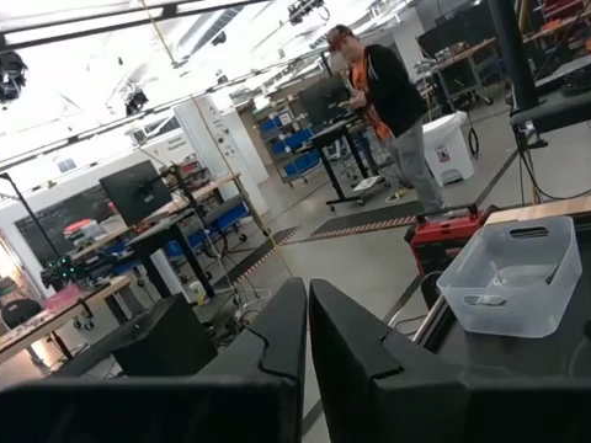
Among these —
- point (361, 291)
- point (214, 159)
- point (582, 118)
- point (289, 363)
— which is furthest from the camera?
point (214, 159)

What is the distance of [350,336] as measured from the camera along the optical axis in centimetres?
7.2

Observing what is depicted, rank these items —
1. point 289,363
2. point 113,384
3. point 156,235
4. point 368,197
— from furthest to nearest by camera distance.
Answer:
point 368,197, point 156,235, point 289,363, point 113,384

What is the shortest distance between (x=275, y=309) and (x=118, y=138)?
5.533 meters

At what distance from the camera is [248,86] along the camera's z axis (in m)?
5.493

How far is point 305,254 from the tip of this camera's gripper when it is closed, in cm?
378.4

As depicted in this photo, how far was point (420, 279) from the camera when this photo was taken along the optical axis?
249.4 centimetres

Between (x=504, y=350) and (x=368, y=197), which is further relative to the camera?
(x=368, y=197)

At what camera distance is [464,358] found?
21.37 inches

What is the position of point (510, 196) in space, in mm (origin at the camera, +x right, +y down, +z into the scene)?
(1584, -186, 3040)

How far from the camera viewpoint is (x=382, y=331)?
0.243 feet

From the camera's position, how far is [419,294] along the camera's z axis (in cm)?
234.6

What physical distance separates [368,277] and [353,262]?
34.8cm

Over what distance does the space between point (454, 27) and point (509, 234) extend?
537.6 cm

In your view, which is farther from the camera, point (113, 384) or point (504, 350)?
point (504, 350)

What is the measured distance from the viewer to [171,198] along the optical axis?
10.932ft

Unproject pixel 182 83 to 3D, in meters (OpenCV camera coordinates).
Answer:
(-1.469, -1.799, 5.097)

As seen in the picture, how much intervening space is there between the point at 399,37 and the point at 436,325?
5.488 meters

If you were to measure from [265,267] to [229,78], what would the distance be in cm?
272.9

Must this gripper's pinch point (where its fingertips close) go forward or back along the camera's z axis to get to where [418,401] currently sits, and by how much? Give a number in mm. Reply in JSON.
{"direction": "back", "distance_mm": 67}

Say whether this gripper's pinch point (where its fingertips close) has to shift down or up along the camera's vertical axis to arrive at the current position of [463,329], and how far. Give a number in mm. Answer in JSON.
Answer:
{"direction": "down", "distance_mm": 138}

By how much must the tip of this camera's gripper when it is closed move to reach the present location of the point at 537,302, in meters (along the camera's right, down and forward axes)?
(0.293, 0.079, 0.394)

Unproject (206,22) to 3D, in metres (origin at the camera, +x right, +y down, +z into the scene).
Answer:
(-1.026, -2.274, 4.499)

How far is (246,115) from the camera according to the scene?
5.773 meters

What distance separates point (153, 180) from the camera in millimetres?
3185

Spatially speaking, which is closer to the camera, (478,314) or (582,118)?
(478,314)

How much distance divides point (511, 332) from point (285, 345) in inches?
22.26
